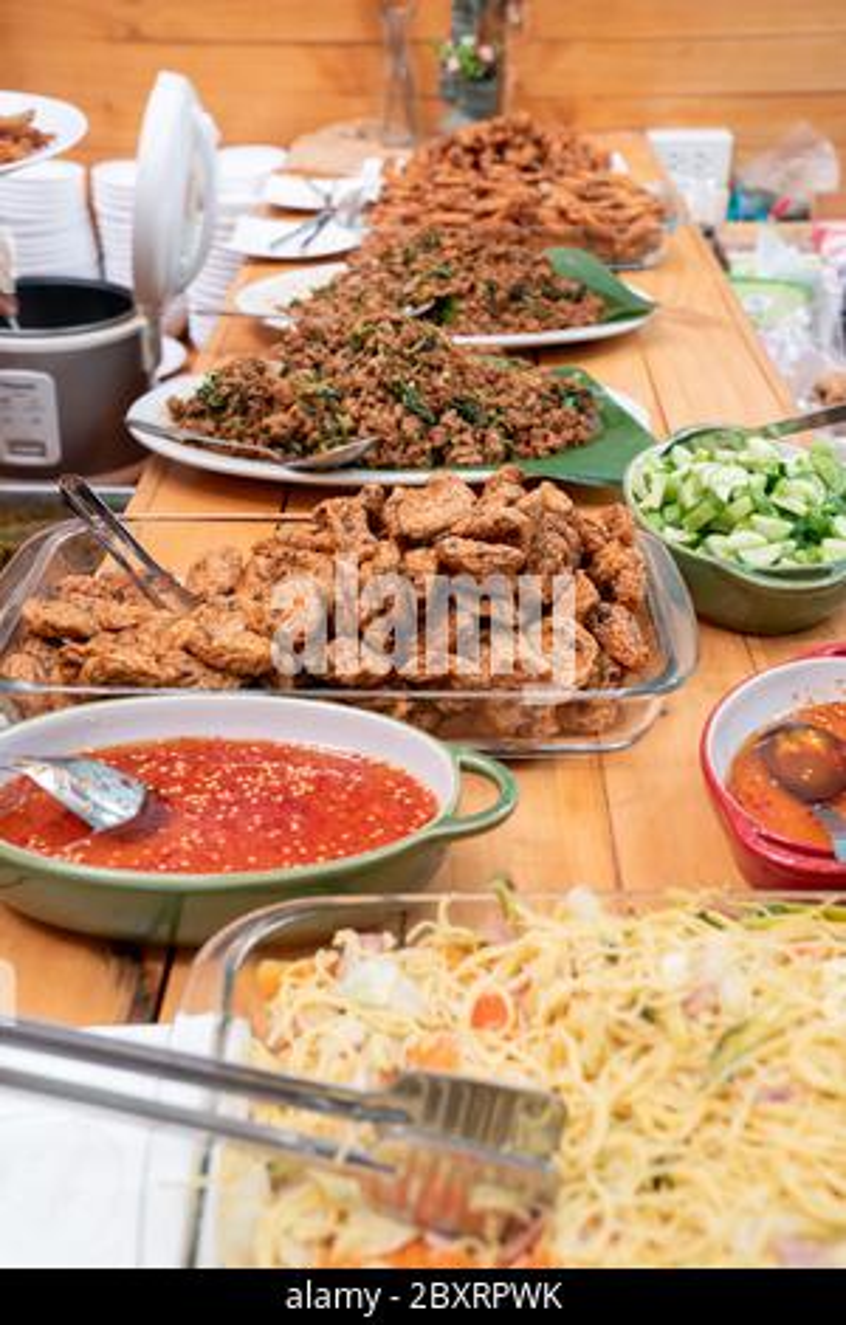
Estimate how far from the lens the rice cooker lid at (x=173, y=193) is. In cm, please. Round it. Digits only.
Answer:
189
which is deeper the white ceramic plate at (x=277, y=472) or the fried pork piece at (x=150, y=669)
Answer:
white ceramic plate
